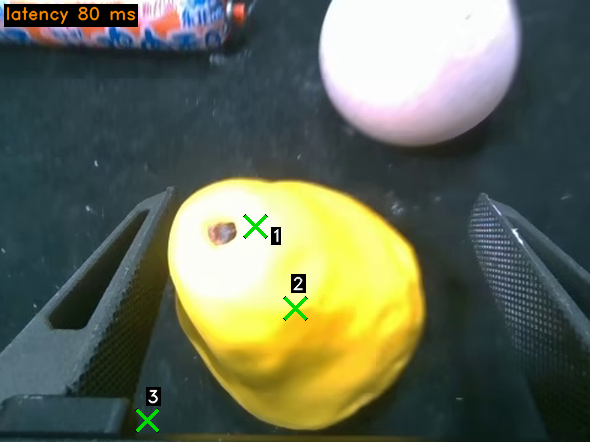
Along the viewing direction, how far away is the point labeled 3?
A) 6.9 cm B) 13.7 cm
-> B)
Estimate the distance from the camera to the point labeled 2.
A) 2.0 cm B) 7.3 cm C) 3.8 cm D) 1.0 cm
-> B)
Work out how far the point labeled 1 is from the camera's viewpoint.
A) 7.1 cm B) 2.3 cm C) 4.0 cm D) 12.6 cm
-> A)
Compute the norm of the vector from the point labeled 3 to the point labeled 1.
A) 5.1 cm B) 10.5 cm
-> B)
